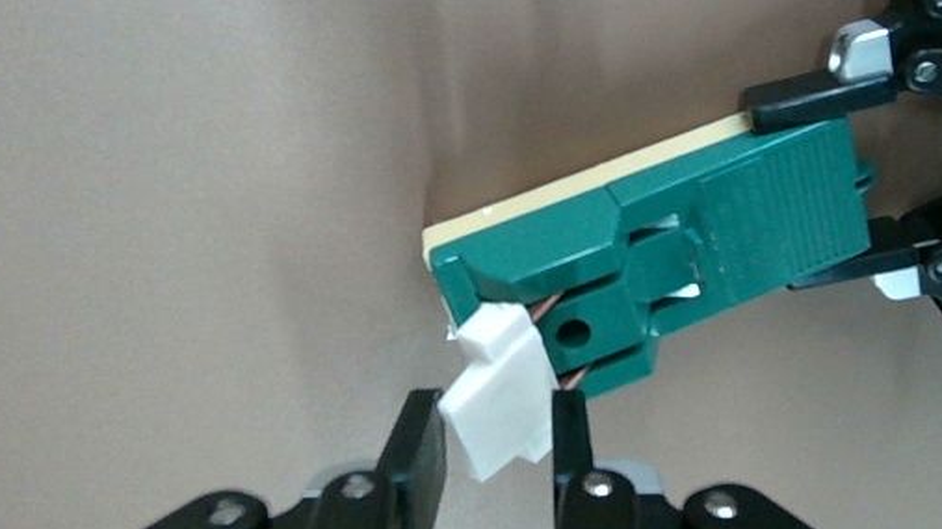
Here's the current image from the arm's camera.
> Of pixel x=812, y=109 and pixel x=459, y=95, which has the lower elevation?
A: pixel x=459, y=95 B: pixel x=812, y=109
A: pixel x=459, y=95
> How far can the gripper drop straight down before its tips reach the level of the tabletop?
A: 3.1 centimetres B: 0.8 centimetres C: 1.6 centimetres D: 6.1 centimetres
D: 6.1 centimetres
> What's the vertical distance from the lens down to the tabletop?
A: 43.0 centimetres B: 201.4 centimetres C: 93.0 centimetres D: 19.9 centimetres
D: 19.9 centimetres
